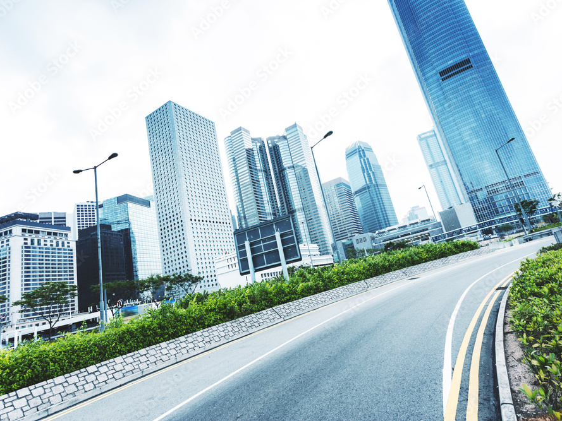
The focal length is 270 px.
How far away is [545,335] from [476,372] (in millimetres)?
1252

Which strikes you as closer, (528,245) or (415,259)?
(415,259)

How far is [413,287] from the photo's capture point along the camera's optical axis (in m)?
15.4

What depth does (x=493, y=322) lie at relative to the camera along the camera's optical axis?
23.1 ft

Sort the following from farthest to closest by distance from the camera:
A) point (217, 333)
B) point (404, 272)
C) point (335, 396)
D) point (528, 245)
point (528, 245)
point (404, 272)
point (217, 333)
point (335, 396)

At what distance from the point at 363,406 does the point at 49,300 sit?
2665 inches

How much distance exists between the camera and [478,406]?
3630mm

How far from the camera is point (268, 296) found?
44.2 feet

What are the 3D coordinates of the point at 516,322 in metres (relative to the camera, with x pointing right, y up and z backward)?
(4.80, -2.31, -5.35)

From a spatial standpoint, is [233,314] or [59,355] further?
[233,314]

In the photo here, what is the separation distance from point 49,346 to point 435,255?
29557 millimetres

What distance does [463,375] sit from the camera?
14.8ft

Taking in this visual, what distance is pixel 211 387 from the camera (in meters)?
6.13

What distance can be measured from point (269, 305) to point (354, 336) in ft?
20.0

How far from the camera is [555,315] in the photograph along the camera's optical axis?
432 centimetres

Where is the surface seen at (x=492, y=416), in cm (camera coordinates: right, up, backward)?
(270, -264, -336)

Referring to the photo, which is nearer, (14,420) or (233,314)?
(14,420)

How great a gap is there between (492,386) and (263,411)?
3642 mm

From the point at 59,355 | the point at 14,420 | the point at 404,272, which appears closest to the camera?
the point at 14,420

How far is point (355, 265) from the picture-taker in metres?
19.9

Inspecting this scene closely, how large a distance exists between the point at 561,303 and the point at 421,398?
10.1ft

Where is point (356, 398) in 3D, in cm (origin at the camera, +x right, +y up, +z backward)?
(125, -310, -440)

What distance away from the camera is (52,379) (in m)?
7.16
